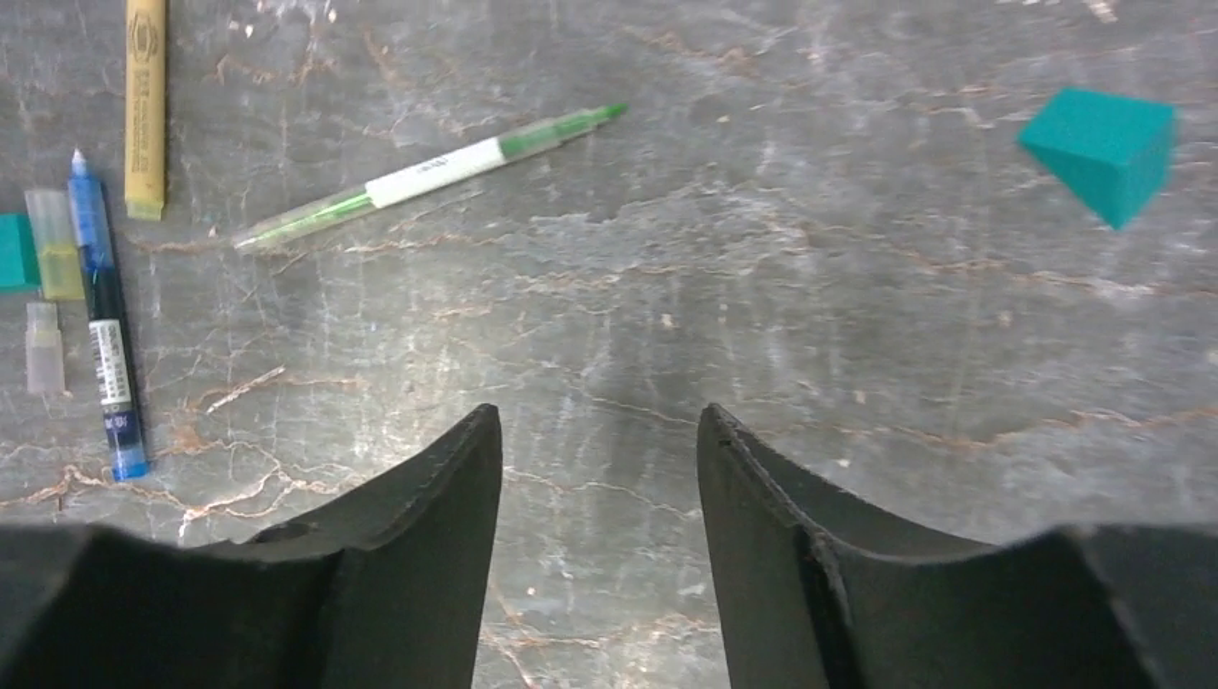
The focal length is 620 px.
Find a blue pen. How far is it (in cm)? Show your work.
Location: (104, 290)
Endpoints: (81, 152), (131, 478)
Size in the image = √((131 - 81)² + (478 - 152)²) = 330 px
Real size ≈ 11.9 cm
Distance from the camera = focal length · real size / size in the image = 620 · 11.9 / 330 = 22.4 cm
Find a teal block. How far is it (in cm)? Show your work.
Location: (1098, 137)
Endpoints: (1060, 93), (1162, 186)
Size in the image = √((1162 - 1060)² + (186 - 93)²) = 138 px
Real size ≈ 4.7 cm
Distance from the camera = focal length · real size / size in the image = 620 · 4.7 / 138 = 21.1 cm
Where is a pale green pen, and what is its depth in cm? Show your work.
Location: (543, 135)
Endpoints: (233, 245), (625, 106)
Size in the image = √((625 - 233)² + (245 - 106)²) = 416 px
Real size ≈ 15.1 cm
Distance from the camera = focal length · real size / size in the image = 620 · 15.1 / 416 = 22.5 cm
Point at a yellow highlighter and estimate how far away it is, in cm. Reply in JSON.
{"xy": [150, 165], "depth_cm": 21.7}
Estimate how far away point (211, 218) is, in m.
0.226
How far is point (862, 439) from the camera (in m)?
0.218
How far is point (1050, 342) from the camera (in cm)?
21.6
